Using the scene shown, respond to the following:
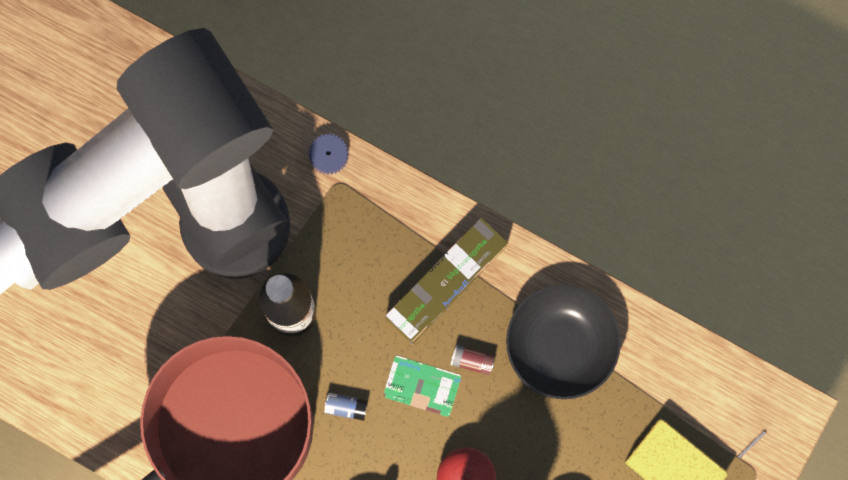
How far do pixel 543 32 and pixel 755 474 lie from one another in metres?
1.08

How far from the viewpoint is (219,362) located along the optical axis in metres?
2.31

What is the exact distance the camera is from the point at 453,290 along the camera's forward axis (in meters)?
2.29

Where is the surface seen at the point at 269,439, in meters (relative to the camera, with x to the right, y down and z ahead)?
(-0.190, 0.245, 2.291)

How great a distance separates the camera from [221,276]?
91.35 inches

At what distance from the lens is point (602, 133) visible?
3.12 meters

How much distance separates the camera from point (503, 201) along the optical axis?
3.10m

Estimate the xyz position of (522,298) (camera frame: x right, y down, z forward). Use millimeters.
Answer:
(123, 73, 2328)

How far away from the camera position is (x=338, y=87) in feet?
10.25

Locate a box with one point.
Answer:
(446, 280)

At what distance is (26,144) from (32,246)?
1.726ft

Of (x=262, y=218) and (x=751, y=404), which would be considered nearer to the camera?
(x=262, y=218)

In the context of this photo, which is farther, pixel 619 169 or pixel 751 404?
pixel 619 169

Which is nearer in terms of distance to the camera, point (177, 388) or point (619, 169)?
point (177, 388)

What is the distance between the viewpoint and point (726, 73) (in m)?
3.13

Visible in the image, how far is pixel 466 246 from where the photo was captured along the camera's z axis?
2297mm

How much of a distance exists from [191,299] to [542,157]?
94.7 cm

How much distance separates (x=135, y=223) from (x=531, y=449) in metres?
0.57

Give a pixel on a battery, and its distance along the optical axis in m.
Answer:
[346,406], 2.276 m
